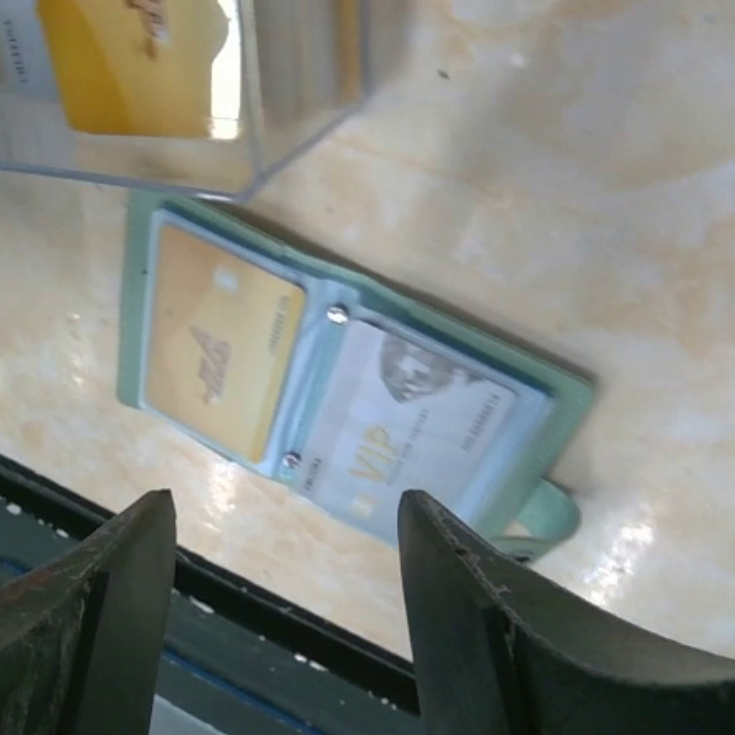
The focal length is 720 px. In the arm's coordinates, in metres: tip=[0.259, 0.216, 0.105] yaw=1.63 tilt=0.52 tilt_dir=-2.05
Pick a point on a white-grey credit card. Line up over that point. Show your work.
White-grey credit card: at (414, 409)
Where the gripper would land: (417, 323)
Error right in the image ≈ 0.002 m
Error up in the image ≈ -0.030 m
Image right, in the arm's axes = (cos(yaw), sin(yaw)) = (cos(1.63), sin(1.63)) = (-0.059, 0.998)
Image up, in the arm's axes = (-sin(yaw), cos(yaw)) = (-0.998, -0.059)
Move = error right · image right + error up · image up = 0.002 · (-0.059, 0.998) + (-0.030) · (-0.998, -0.059) = (0.030, 0.004) m
Goal = tip + move = (0.259, 0.216) + (0.030, 0.004) = (0.289, 0.220) m
Length of the move = √(0.030² + 0.004²) = 0.030 m
Lined up already (within 0.02 m)? 0.030 ≥ 0.02, so no
